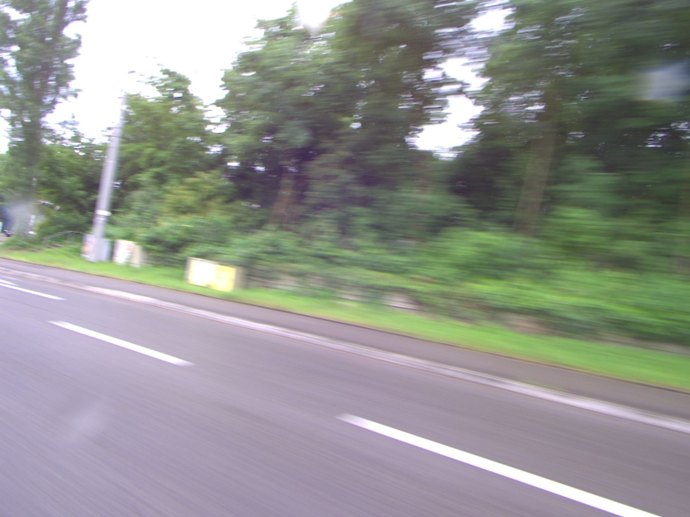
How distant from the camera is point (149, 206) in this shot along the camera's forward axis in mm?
23461

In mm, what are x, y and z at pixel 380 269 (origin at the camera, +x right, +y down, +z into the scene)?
(1112, 347, 13669)

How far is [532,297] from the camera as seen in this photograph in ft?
35.4

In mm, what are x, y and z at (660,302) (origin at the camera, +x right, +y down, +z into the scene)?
(6989, 939, 9711)

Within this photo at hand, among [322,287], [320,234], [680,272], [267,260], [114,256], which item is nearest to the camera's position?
[680,272]

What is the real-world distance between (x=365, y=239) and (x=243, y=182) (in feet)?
41.4

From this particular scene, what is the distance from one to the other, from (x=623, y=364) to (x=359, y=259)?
7879 millimetres

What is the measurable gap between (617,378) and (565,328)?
235 cm

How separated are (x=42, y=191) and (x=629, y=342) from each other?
30402 millimetres

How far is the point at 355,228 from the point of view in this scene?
16798 mm

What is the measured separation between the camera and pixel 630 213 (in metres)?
14.3

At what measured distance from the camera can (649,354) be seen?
9412mm

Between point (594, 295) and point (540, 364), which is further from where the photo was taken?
point (594, 295)

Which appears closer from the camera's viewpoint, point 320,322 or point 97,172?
point 320,322

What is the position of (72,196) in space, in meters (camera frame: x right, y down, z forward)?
(-18.31, -4.02, 28.02)

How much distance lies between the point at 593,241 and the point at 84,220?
95.4 ft

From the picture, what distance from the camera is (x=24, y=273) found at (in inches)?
584

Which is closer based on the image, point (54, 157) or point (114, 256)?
point (114, 256)

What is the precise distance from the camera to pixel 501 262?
1214cm

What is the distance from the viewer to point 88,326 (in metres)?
7.59

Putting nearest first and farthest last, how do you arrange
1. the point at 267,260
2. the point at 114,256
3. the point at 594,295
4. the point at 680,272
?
1. the point at 594,295
2. the point at 680,272
3. the point at 267,260
4. the point at 114,256

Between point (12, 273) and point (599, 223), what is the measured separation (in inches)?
740

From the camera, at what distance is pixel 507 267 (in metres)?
12.0
